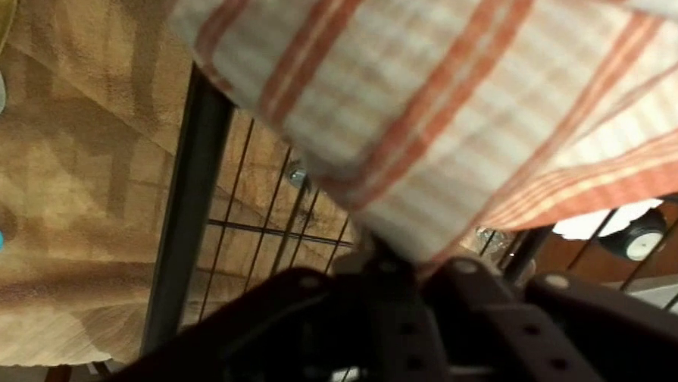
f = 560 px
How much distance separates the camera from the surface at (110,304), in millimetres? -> 572 mm
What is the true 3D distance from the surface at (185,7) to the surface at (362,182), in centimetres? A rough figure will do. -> 7 cm
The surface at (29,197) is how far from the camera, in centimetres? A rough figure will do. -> 53 cm
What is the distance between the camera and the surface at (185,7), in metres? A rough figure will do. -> 0.14 m
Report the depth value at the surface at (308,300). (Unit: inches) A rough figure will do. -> 4 in
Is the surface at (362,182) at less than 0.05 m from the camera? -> no
